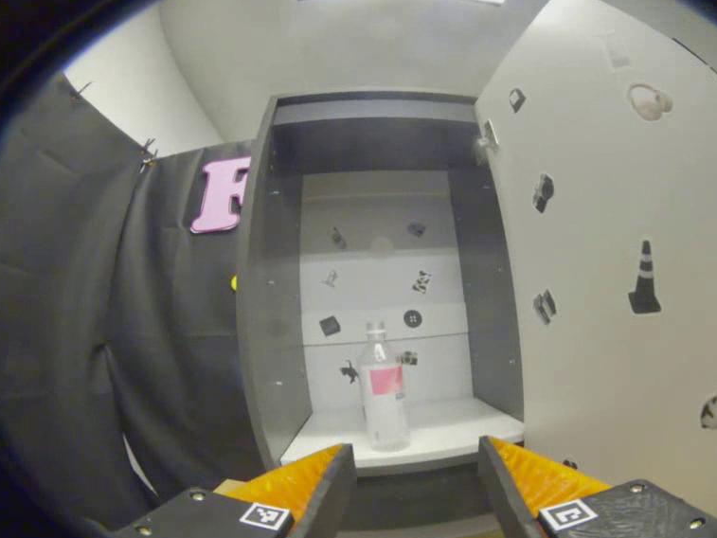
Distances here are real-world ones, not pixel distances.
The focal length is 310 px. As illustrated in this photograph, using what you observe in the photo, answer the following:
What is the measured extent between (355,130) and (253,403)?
53.3cm

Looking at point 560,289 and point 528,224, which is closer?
point 560,289

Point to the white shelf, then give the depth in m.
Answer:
(438,431), 0.412 m

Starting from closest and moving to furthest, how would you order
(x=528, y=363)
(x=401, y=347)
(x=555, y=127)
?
(x=555, y=127), (x=528, y=363), (x=401, y=347)

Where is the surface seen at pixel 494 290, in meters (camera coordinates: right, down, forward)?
(0.239, 0.041, 0.493)

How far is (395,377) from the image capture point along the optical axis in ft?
1.257

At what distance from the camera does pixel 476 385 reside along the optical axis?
1.900ft

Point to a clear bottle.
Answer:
(384, 392)

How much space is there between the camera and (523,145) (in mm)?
325

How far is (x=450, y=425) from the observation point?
0.427 m

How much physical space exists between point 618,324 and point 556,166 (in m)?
0.202

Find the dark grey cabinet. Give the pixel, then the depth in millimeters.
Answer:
(266, 278), 454 millimeters

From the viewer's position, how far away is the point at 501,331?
18.33 inches

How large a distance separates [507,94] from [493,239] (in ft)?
0.933

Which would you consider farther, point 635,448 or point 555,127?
point 555,127

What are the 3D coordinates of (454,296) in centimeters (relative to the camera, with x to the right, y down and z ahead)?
(22.1, 7.3, 67.4)

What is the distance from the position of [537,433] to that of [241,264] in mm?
463

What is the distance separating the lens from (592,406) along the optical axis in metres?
0.202

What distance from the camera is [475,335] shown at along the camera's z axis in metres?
0.589

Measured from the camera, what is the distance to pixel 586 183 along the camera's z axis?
8.63 inches
